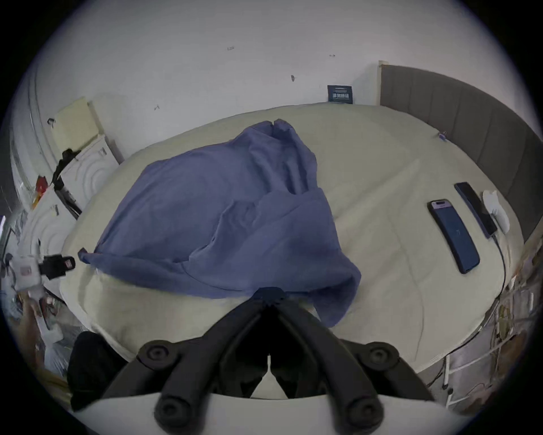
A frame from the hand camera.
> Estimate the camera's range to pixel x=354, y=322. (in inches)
The camera is 5.3 in from pixel x=354, y=322.
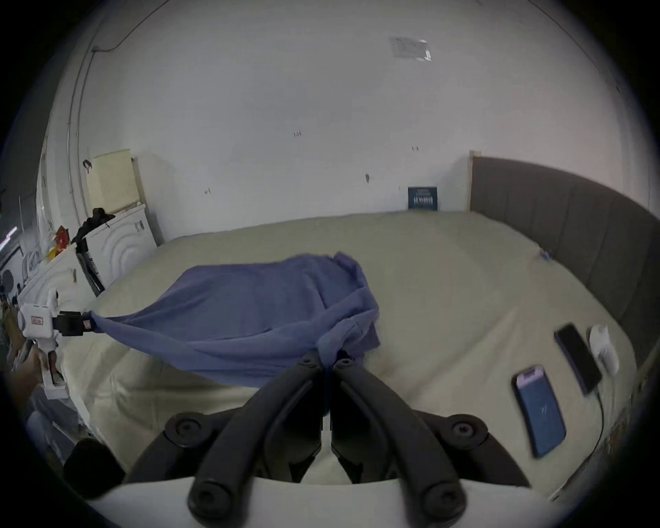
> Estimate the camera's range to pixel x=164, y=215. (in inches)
The camera is 44.2 in from pixel x=164, y=215.
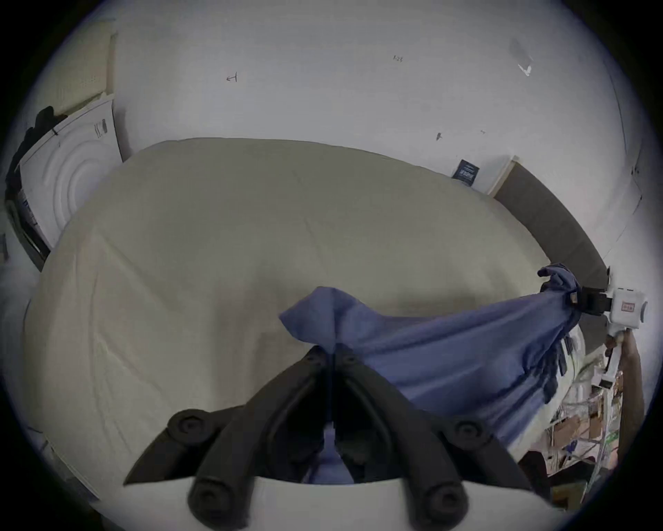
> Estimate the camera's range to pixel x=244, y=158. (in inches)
The camera is 21.4 in from pixel x=244, y=158.
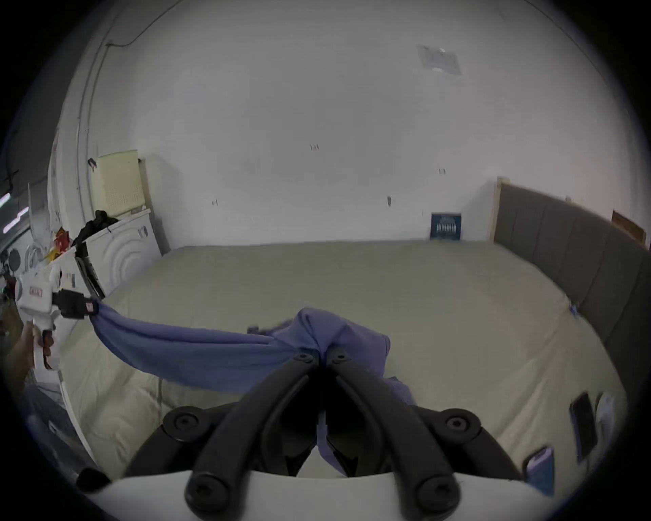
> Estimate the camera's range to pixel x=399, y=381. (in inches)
The camera is 10.6 in from pixel x=399, y=381.
